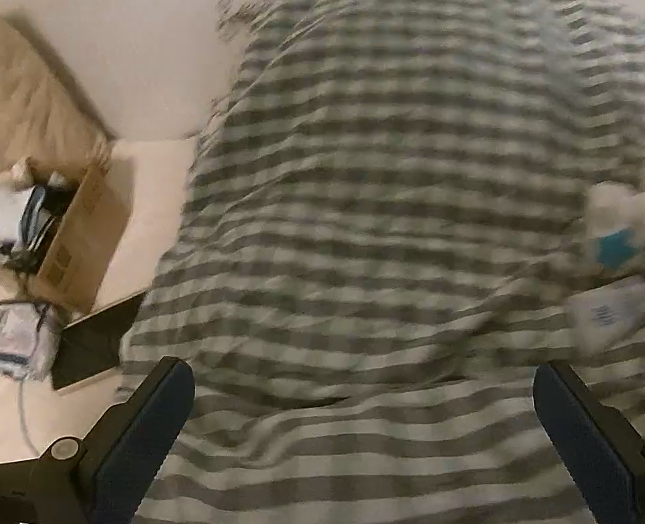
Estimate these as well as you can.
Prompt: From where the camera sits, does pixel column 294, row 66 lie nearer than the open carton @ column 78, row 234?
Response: yes

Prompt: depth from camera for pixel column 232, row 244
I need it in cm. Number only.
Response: 22.9

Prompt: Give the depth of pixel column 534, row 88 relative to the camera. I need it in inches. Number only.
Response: 8.7

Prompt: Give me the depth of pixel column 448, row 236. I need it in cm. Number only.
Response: 22.0

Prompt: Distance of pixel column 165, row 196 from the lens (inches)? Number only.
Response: 19.1

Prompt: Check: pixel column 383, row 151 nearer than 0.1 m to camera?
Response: no

